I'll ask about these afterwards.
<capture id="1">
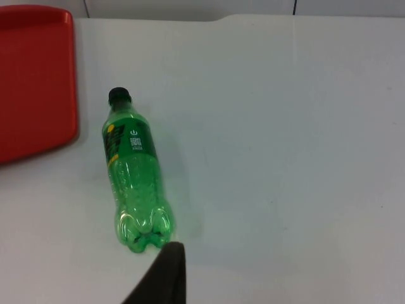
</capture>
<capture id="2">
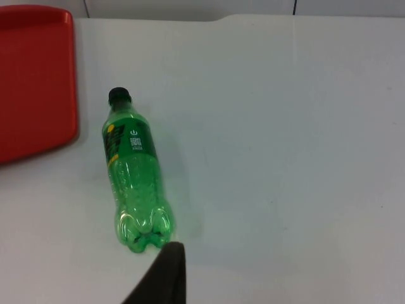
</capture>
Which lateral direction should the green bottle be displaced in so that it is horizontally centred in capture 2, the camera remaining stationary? right
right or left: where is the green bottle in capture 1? left
